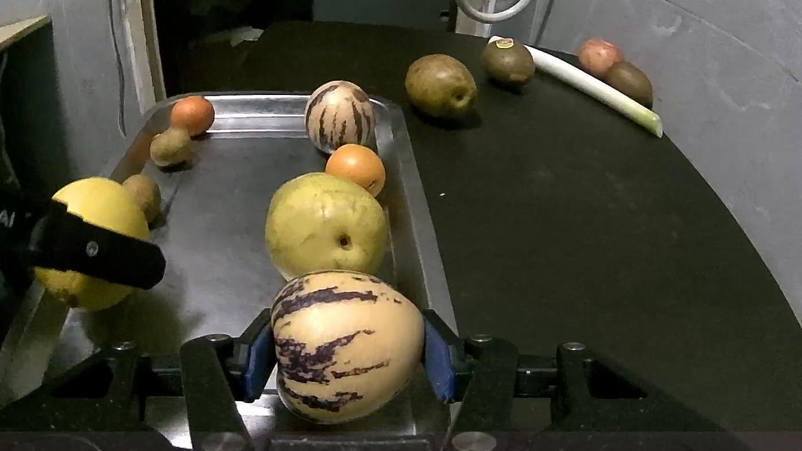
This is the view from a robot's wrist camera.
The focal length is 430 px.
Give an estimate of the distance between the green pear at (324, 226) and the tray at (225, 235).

The tray lies at a distance from the green pear at (324, 226) of about 9.2 centimeters.

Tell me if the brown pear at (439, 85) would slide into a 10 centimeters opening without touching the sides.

Yes

